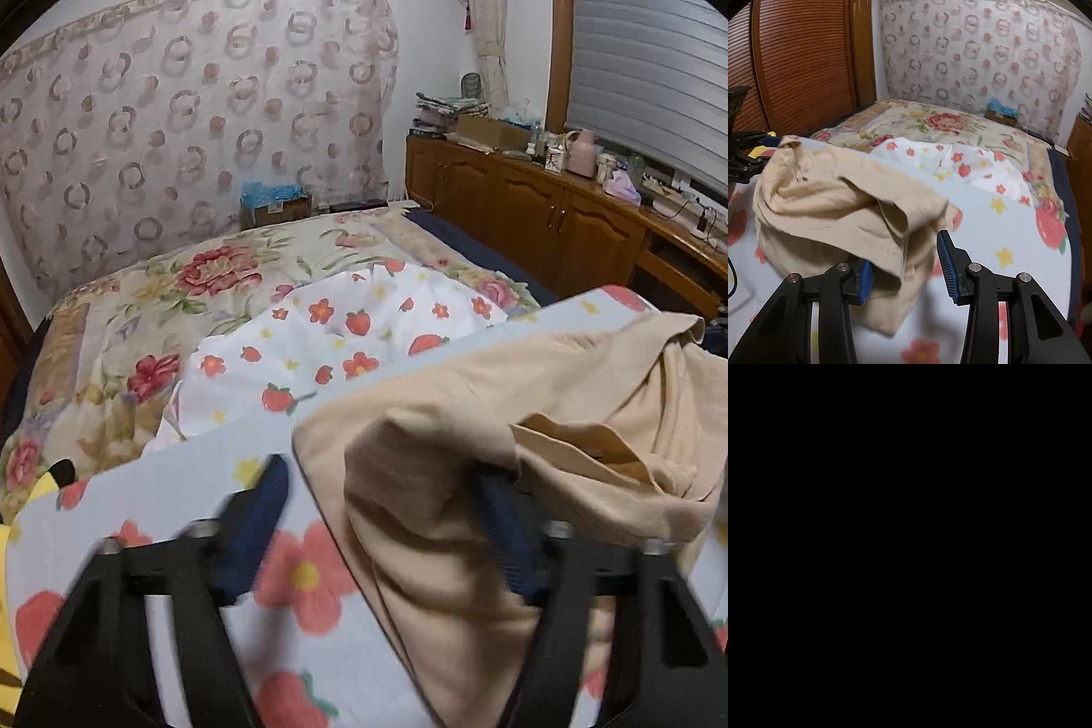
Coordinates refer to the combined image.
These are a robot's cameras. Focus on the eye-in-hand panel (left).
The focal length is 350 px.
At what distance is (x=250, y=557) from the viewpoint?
0.073m

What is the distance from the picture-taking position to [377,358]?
0.598m

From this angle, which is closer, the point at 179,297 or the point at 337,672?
the point at 337,672

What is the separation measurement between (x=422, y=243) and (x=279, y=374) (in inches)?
27.50

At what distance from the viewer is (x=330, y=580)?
126mm

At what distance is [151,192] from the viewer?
1.296 m

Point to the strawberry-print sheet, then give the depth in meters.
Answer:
(126, 504), 0.147 meters

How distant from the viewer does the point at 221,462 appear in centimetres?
16.8

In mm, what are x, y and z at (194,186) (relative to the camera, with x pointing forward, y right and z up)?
(1401, -843, 879)

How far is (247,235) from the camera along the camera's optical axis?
109.5 cm

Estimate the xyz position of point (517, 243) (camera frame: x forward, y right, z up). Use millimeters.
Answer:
(1394, 687, 554)

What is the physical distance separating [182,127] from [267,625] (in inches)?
71.84

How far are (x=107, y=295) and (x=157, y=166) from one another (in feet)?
2.854

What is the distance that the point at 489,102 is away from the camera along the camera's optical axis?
55.39 inches

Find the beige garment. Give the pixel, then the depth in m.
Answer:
[500, 448], 0.098 m

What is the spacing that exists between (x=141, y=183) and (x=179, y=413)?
1.478 m

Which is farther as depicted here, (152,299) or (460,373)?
(152,299)

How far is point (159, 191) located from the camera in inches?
51.64

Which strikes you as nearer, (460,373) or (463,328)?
(460,373)
